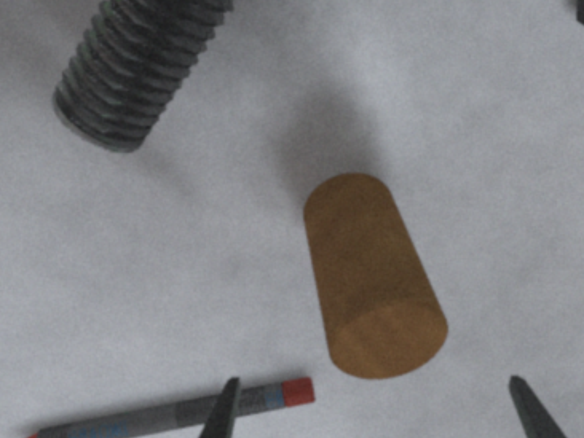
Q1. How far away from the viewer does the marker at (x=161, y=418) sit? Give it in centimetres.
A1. ~20.7 centimetres.

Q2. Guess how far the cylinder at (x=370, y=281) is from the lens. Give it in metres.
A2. ~0.116 metres.

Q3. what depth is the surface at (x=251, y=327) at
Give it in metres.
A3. ~0.192 metres.

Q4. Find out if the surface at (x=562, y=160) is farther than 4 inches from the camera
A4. Yes.

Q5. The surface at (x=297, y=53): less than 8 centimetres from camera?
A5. No.

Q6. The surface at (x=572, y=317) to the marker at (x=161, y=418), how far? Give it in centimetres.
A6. ~17.8 centimetres.

